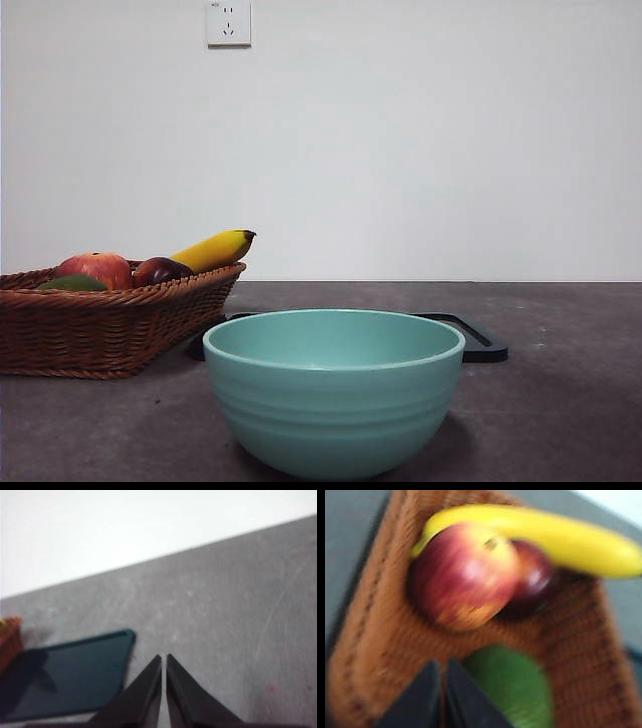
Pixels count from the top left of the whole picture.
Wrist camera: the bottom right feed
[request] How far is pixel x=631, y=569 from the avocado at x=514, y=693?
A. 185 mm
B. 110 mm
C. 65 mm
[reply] A
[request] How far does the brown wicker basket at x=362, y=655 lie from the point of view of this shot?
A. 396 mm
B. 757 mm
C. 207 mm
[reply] C
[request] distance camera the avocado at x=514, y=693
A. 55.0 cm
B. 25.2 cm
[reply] B
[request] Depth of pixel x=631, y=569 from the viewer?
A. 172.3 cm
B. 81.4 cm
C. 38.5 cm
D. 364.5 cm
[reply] C
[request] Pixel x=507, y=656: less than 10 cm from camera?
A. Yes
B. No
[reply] B
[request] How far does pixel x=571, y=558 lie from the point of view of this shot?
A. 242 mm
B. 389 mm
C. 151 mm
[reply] B
